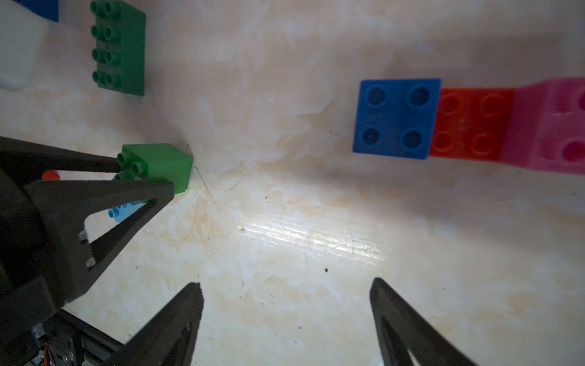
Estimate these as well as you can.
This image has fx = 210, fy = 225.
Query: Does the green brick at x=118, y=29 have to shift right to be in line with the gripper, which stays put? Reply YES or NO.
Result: YES
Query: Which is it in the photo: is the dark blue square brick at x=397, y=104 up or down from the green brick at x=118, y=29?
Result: down
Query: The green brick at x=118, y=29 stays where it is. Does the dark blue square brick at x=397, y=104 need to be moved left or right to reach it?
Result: left
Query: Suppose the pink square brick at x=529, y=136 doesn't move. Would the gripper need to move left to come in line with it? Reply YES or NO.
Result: NO
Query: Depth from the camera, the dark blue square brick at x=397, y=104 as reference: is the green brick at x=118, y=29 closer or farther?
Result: farther
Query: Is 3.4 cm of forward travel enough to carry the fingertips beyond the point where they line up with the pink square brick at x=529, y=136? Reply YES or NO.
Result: YES
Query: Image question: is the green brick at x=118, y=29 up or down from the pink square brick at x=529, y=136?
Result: up
